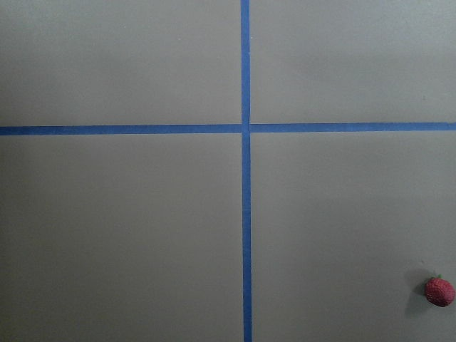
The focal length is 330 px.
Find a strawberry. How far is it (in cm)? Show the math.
Location: (440, 291)
Endpoints: (431, 302), (447, 280)
Size in pixels = √((447 − 431)² + (302 − 280)²) = 27 px
Real size ≈ 3.0 cm
Depth = focal length × real size ÷ size in pixels = 330 × 3.0 ÷ 27 = 36.7 cm
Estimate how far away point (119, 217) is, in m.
0.38
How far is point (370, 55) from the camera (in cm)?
37.3
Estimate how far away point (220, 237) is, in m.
0.38
